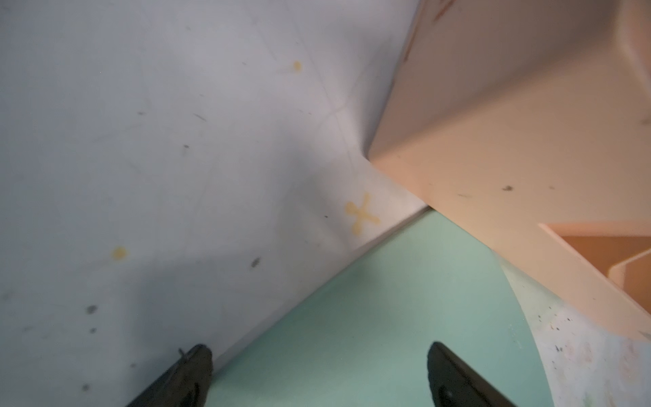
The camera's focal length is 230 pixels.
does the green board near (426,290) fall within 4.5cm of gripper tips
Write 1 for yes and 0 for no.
0
